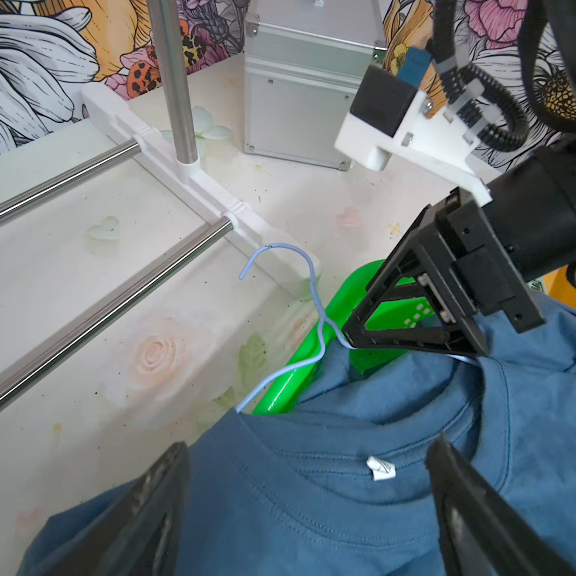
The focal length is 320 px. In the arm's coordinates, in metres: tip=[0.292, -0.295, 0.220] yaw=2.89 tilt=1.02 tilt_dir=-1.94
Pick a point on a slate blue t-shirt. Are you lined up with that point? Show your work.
Slate blue t-shirt: at (290, 509)
Spot straight below the gripper: (284, 472)
Gap right in the picture: about 0.003 m
Gap up in the picture: about -0.015 m
Picture right, in the arm's axes = (cos(yaw), sin(yaw)) = (cos(2.89), sin(2.89)) = (-0.969, 0.249)
Picture up, in the arm's axes = (-sin(yaw), cos(yaw)) = (-0.249, -0.969)
Move = gap right * picture right + gap up * picture up = 0.003 * (-0.969, 0.249) + (-0.015) * (-0.249, -0.969) = (0.001, 0.015) m
New position = tip + move = (0.292, -0.295) + (0.001, 0.015) = (0.293, -0.280) m
Distance to move = sqrt(0.001^2 + 0.015^2) = 0.015 m
Lined up (within 0.02 m)? 0.015 < 0.02, so yes
